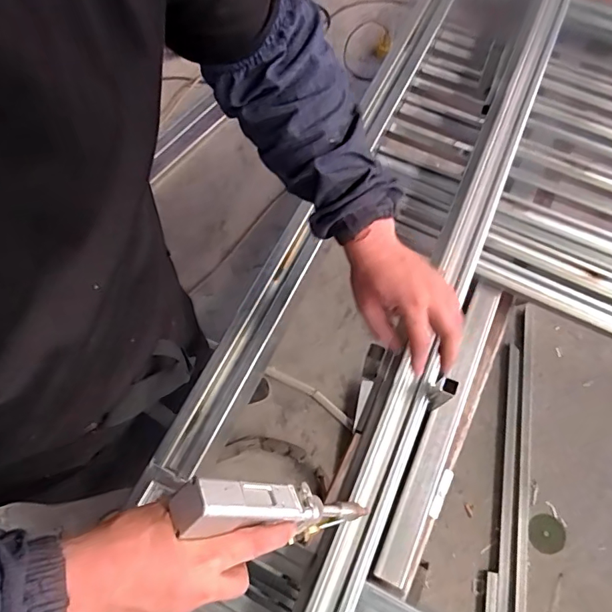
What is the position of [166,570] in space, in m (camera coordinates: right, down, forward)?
(-0.102, 0.193, 0.354)

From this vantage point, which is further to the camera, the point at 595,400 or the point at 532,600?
the point at 595,400

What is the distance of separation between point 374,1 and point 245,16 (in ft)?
6.106

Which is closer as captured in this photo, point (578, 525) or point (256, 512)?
point (256, 512)

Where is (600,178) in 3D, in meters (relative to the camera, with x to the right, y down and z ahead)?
(0.493, -0.213, 0.814)

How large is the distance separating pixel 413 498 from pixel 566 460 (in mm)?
891

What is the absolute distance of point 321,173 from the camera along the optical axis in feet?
1.588

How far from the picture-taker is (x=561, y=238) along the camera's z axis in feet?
2.500

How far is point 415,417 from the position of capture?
0.586 meters

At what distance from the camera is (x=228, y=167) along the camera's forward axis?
1.586m

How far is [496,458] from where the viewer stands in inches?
51.70

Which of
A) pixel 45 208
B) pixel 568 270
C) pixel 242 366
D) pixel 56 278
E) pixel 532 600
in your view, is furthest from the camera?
pixel 532 600

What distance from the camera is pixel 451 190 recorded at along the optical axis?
783 mm

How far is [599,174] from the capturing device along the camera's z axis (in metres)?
0.813

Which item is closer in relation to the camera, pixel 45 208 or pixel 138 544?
pixel 45 208

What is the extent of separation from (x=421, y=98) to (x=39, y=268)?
77.9 cm

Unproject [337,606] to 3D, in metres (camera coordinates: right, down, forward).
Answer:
(0.033, 0.317, 0.513)

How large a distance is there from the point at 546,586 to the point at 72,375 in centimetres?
132.1

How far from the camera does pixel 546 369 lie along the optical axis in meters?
1.402

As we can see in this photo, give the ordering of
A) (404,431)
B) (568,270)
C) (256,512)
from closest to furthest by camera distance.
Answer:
(256,512) → (404,431) → (568,270)

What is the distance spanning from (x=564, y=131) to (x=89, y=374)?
875 millimetres

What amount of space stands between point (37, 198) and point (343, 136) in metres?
0.323

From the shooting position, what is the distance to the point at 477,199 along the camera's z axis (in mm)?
694
